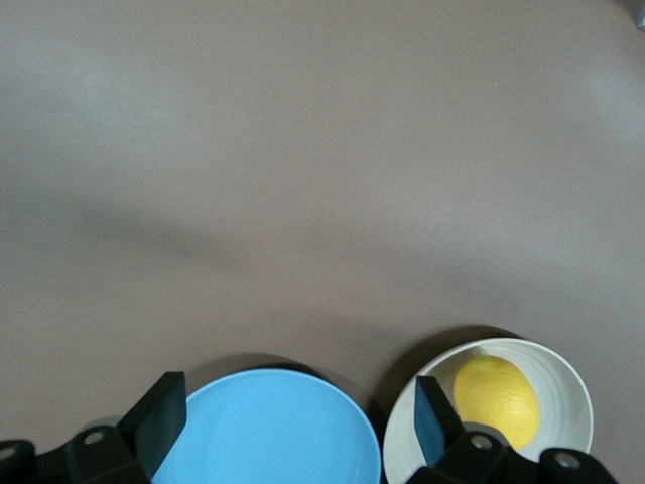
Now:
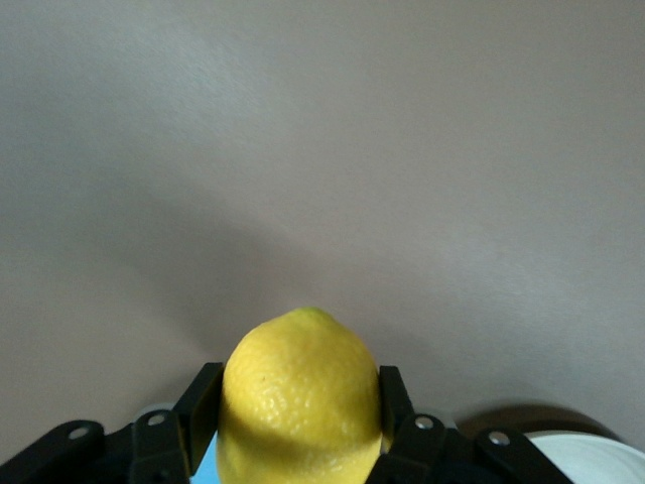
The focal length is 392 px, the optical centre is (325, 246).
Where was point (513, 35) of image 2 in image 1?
[369, 60]
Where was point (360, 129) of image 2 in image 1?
[272, 157]
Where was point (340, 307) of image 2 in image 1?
[292, 294]
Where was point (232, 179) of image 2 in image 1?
[183, 219]
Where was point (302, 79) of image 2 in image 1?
[218, 129]
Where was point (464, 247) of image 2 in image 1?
[373, 226]
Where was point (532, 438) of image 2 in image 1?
[453, 352]
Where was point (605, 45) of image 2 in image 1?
[437, 54]
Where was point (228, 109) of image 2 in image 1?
[165, 165]
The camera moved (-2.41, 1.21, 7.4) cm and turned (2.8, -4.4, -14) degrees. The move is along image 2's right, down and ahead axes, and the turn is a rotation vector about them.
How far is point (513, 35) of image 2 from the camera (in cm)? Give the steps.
In image 1: (369, 60)
Lens distortion: small
Corrected for the turn = (369, 60) rotated by (-2.8, 4.4, 14) degrees = (440, 100)
Disparity in x = 440 - 513 = -73 px
Pixels from centre = 440 - 325 = 115 px
Depth = (focal length * move right - pixels from centre * move ahead) / disparity = (392 * (-2.41) - 115 * 7.4) / (-73) = (-944.72 - 851) / (-73) = -1795.72 / (-73) = 24.6 cm
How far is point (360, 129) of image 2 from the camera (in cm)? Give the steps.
In image 1: (272, 157)
Lens distortion: small
Corrected for the turn = (272, 157) rotated by (-2.8, 4.4, 14) degrees = (323, 171)
Disparity in y = 171 - 129 = 42 px
Pixels from centre = 171 - 246 = -75 px
Depth = (focal length * move down - pixels from centre * move ahead) / disparity = (392 * 1.21 - (-75) * 7.4) / 42 = (474.32 - (-555)) / 42 = 1029.32 / 42 = 24.5 cm
